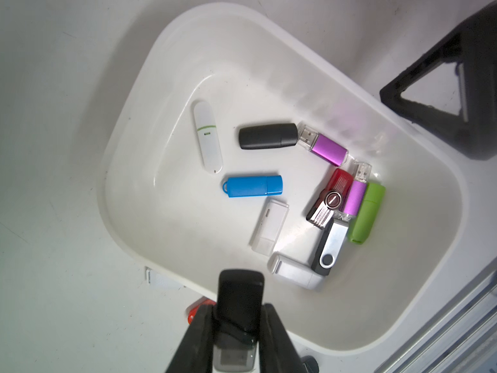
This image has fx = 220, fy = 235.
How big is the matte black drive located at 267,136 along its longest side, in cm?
About 5.4 centimeters

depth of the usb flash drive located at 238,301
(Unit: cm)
About 8.3 centimeters

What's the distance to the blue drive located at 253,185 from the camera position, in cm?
About 19.8 centimeters

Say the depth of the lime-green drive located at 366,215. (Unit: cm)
About 21.2 centimeters

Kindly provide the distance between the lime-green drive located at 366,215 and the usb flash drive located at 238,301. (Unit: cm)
About 18.0 centimeters

